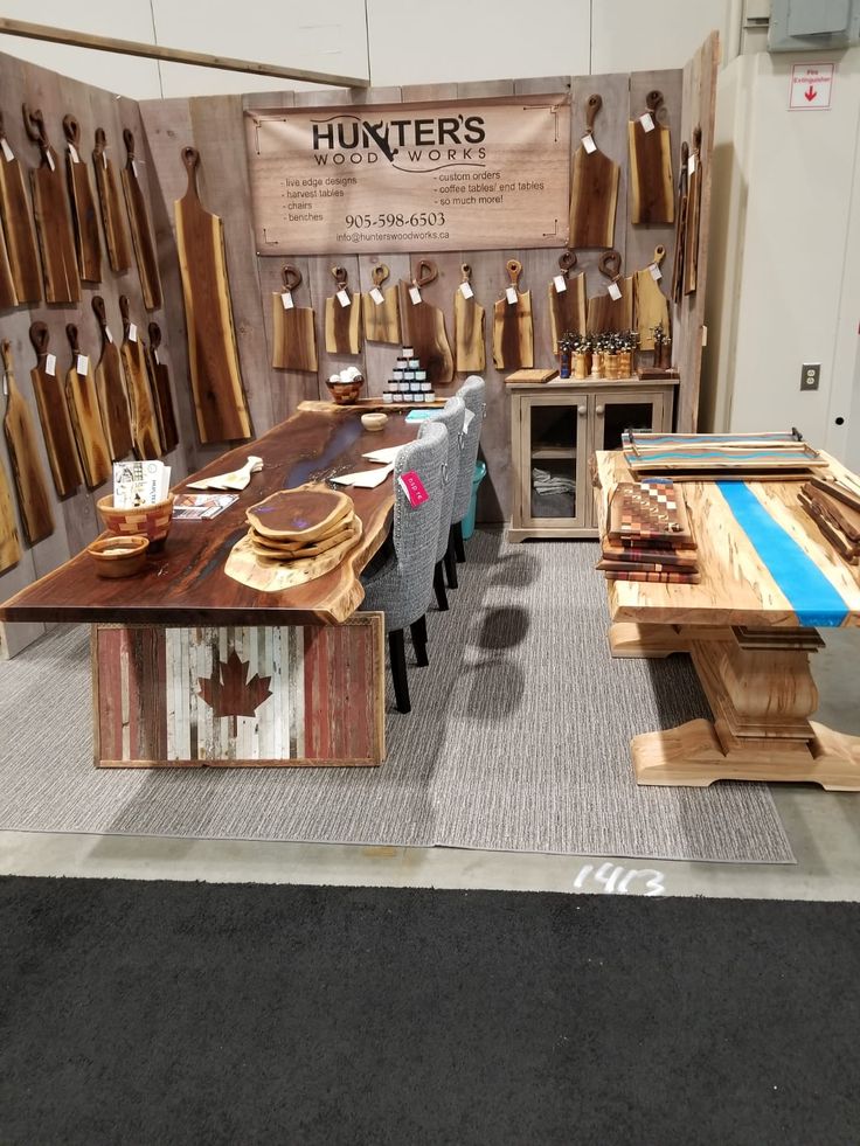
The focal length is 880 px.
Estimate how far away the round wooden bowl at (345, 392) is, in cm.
409.0
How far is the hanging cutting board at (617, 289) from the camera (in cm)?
416.8
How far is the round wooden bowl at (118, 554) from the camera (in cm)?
205.3
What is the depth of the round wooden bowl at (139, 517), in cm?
211.9
